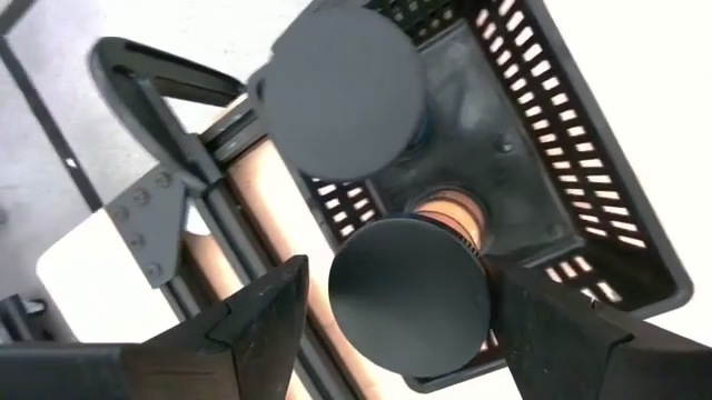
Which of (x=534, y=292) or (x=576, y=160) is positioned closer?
(x=534, y=292)

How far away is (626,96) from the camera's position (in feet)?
0.539

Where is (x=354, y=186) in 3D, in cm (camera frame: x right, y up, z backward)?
(-0.2, 1.0, -19.3)

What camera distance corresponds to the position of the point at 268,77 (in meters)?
0.104

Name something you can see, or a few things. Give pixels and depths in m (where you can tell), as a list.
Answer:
- black tray [579, 133]: 0.141 m
- tan roll [451, 211]

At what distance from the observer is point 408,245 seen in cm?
9.5

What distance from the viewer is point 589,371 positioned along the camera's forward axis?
0.062 metres

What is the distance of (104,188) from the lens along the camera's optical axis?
1.339m

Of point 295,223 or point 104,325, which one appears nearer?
point 295,223

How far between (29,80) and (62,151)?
290 millimetres

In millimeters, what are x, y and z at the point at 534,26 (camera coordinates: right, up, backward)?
(65, 66, -131)

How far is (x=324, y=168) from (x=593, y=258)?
5.56 inches

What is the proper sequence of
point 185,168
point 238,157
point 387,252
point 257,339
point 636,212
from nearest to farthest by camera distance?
point 257,339 → point 387,252 → point 636,212 → point 185,168 → point 238,157

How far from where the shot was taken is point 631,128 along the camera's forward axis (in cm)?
16.6

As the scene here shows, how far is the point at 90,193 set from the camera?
4.464ft

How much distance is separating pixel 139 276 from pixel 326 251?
0.145 m

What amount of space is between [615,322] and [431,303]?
42mm

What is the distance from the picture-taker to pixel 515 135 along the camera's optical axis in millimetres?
180
